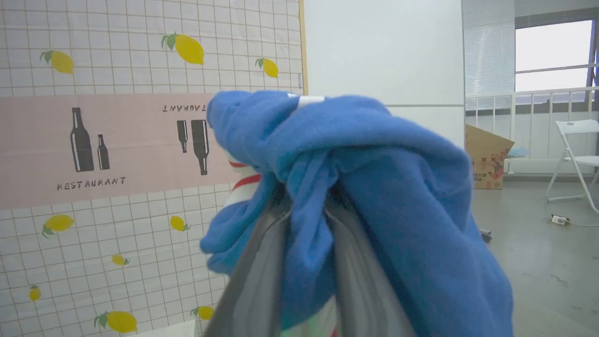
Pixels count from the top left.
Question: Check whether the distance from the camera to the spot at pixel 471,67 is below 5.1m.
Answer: Yes.

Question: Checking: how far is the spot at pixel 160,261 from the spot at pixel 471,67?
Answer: Roughly 3.82m.

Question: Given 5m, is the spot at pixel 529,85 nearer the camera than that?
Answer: Yes.

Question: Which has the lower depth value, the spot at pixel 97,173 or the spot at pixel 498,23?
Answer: The spot at pixel 97,173.

